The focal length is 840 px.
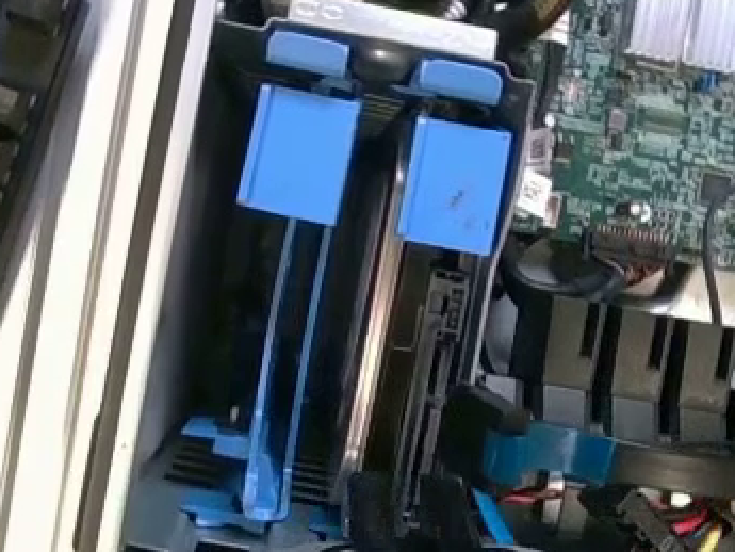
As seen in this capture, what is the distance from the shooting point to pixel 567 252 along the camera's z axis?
32.5cm

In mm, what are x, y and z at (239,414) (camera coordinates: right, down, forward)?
(-33, 35, 215)

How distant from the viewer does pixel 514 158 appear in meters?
0.18

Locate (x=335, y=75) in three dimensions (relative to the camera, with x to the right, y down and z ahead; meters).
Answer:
(-0.007, -0.042, 0.173)

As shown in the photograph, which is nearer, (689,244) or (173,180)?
(173,180)

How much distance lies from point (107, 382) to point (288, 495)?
6.6 cm

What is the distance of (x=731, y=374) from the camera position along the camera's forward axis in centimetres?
25.0

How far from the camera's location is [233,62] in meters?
0.18

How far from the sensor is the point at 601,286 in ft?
1.02

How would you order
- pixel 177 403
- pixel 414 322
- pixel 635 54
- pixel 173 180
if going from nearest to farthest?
pixel 173 180 < pixel 414 322 < pixel 177 403 < pixel 635 54

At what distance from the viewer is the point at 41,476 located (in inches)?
12.79

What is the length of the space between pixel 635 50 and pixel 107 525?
25.1 cm

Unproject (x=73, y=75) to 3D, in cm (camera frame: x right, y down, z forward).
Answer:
(-11.6, -7.9, 32.4)

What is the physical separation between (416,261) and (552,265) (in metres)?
0.16

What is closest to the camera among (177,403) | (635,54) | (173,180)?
(173,180)

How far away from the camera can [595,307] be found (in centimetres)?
24.8

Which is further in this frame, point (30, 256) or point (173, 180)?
point (30, 256)

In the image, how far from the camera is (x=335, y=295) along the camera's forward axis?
0.711ft

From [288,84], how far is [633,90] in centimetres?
18.3

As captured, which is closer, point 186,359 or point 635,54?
point 186,359

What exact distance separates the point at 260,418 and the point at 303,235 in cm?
4.6

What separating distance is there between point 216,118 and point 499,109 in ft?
0.21

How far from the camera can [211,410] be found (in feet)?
0.75
